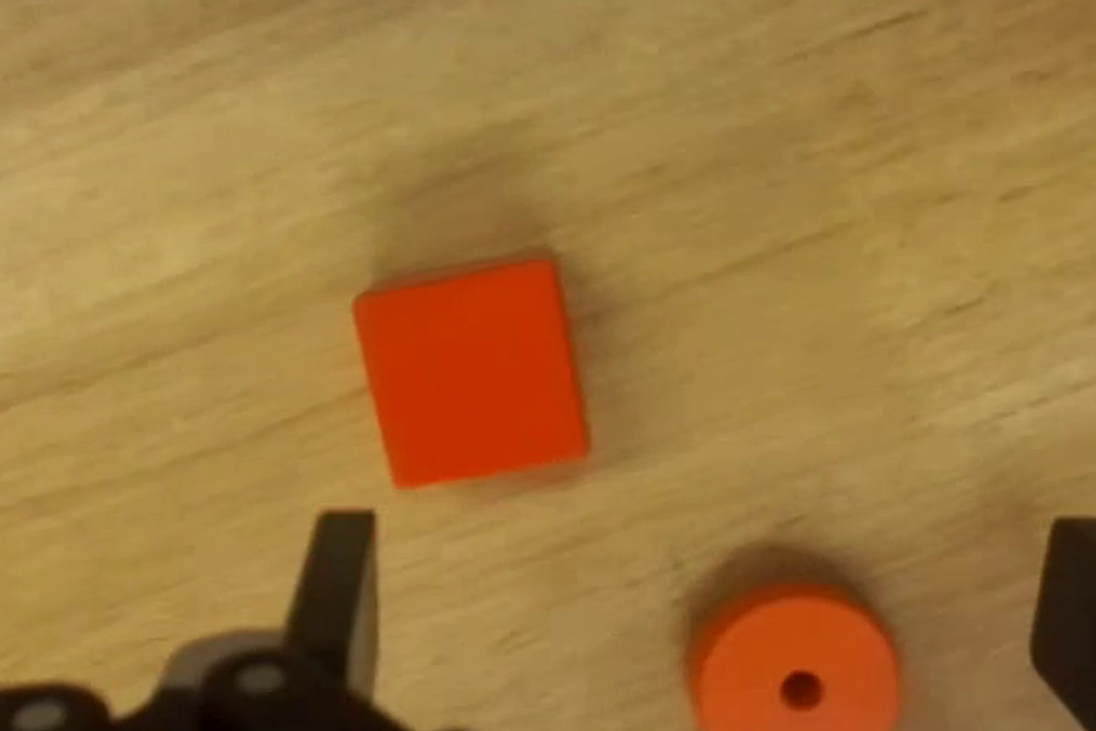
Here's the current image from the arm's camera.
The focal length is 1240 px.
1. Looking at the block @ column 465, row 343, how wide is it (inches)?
Around 1.3 in
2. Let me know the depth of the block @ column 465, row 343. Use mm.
Around 194 mm
